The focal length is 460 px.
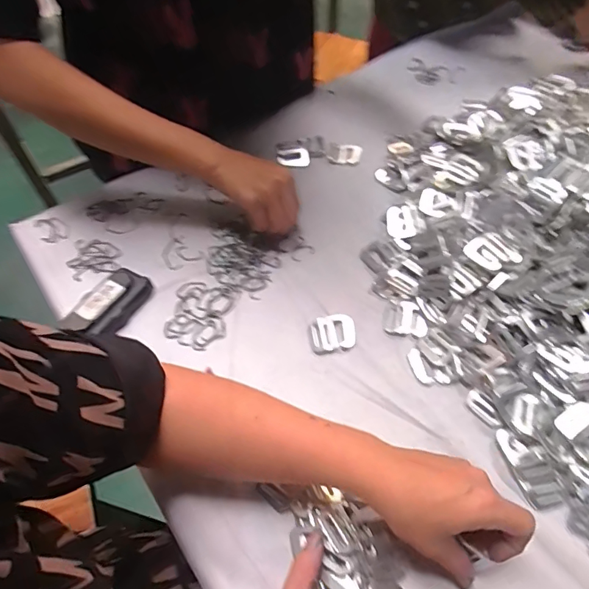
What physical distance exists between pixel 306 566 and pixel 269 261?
1.053ft

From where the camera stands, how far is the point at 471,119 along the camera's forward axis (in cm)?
67.5

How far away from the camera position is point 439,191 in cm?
57.7

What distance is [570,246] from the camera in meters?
0.471

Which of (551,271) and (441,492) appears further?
(551,271)

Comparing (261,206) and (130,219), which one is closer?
(261,206)

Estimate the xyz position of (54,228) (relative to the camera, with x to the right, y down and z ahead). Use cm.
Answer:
(-29.6, -8.1, 58.2)

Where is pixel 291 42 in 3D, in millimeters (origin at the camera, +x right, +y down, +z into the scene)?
(-3, -335, 617)

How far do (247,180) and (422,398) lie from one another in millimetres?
288

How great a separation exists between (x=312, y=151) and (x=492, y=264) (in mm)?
314

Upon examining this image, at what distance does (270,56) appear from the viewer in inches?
24.08

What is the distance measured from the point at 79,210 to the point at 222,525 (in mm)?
431

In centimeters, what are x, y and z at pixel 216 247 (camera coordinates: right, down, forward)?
(-9.3, -5.7, 56.0)

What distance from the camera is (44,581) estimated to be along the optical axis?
0.215 meters

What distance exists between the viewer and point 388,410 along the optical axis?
0.439 m

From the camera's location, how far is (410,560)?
14.23 inches

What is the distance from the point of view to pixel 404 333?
0.484 meters

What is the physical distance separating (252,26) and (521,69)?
1.649ft

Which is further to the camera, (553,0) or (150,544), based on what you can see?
(553,0)

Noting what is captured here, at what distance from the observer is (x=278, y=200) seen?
0.508m

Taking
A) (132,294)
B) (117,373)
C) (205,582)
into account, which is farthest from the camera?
(132,294)

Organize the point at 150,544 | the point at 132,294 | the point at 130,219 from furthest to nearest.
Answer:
the point at 130,219, the point at 132,294, the point at 150,544

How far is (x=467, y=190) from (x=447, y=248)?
105 millimetres
